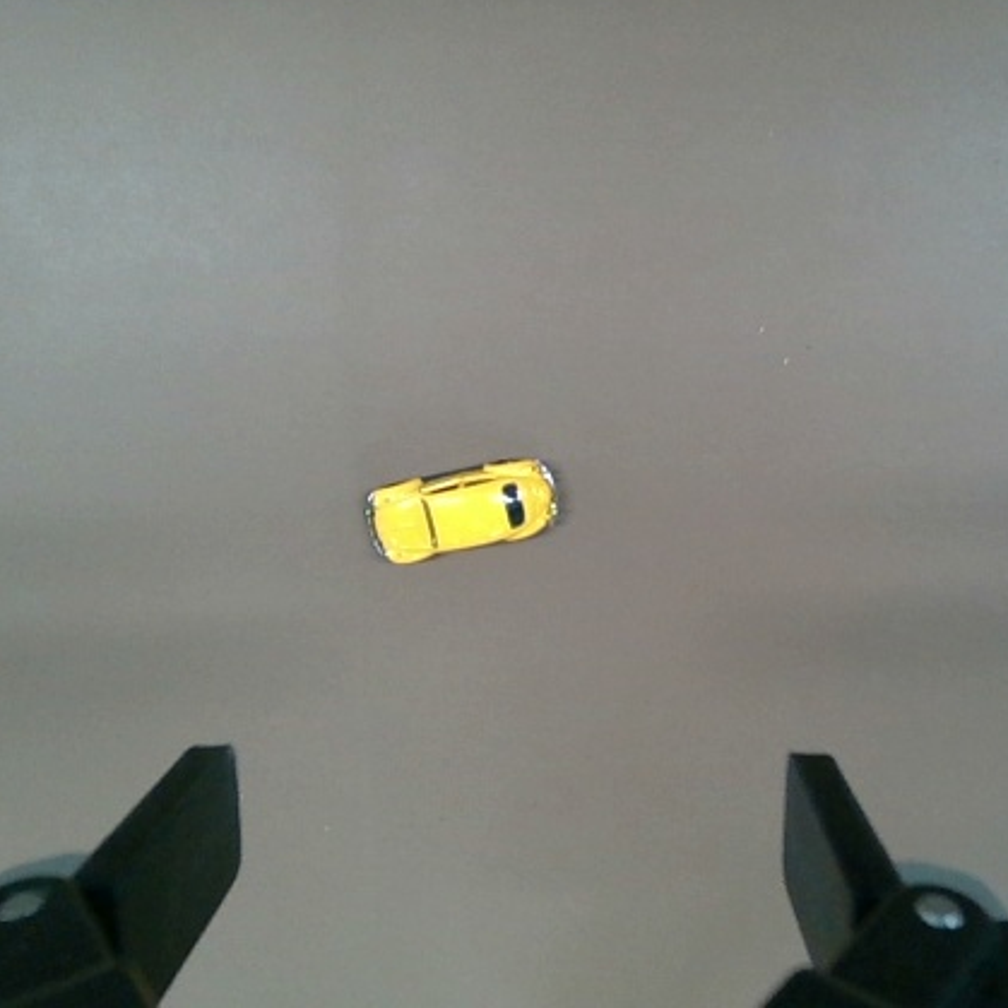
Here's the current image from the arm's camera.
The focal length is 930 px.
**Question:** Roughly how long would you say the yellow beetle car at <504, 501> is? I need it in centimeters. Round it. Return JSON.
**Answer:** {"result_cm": 11}

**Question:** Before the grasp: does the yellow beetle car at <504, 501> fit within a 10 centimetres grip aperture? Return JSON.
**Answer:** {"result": true}

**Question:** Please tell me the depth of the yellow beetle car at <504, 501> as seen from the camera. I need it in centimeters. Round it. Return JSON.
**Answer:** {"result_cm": 53}

